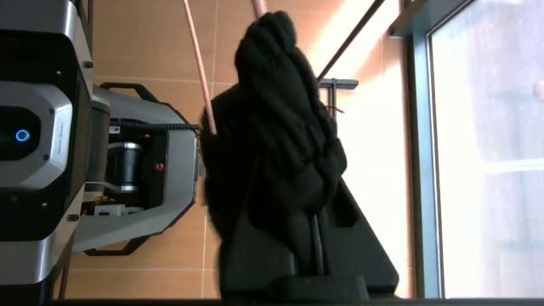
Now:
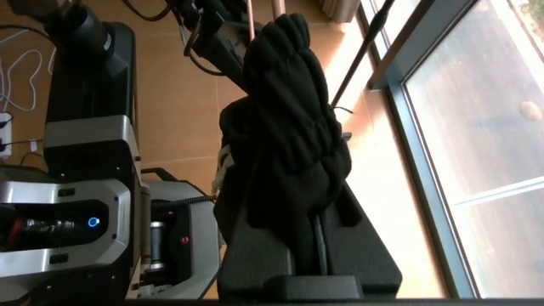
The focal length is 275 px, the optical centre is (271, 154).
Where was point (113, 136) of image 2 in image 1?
[52, 28]
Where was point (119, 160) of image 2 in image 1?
[60, 62]
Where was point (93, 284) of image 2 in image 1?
[18, 209]
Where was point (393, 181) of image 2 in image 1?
[390, 141]
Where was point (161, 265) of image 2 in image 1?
[133, 188]
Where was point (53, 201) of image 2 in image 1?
out of view
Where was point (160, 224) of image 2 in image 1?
[135, 146]
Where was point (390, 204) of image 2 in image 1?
[381, 164]
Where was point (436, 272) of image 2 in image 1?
[408, 236]
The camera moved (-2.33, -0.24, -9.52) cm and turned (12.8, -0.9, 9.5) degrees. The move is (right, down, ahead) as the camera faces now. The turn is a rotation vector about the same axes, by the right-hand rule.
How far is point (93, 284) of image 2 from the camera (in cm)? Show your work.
Same point in image 1: (18, 209)
Lens distortion: small
Without the rotation = (18, 209) rotated by (-12.8, 0.9, -9.5) degrees = (22, 321)
Shift in x = 22 - 93 = -71 px
Pixels from centre = 22 - 271 = -249 px
Depth = (focal length * move right - pixels from centre * move ahead) / shift = (275 * (-2.33) - (-249) * (-9.52)) / (-71) = (-640.75 - 2370.48) / (-71) = -3011.23 / (-71) = 42.4 cm
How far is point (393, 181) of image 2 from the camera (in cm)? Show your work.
Same point in image 1: (390, 141)
Lens distortion: small
Without the rotation = (390, 141) rotated by (-12.8, 0.9, -9.5) degrees = (397, 182)
Shift in x = 397 - 393 = 4 px, too small to triangulate
Depth by eye ≈ 133.7 cm
